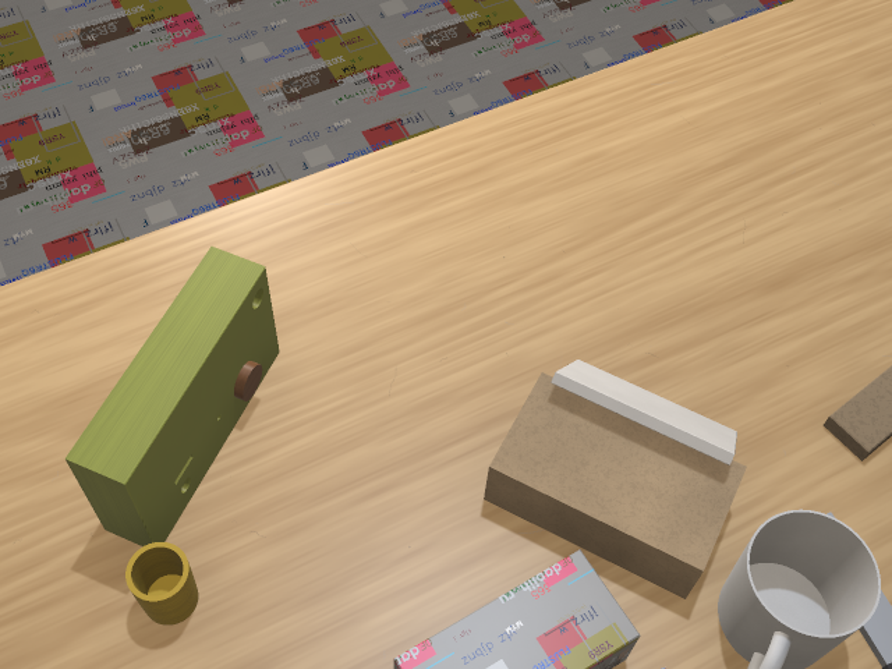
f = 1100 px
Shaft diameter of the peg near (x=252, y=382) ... 2.5 centimetres
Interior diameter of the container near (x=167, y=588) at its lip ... 2.8 centimetres
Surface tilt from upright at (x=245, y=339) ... 0 degrees
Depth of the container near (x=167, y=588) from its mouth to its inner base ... 4.1 centimetres
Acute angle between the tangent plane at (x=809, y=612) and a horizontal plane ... 0 degrees
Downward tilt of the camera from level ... 57 degrees
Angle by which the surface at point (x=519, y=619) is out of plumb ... 90 degrees
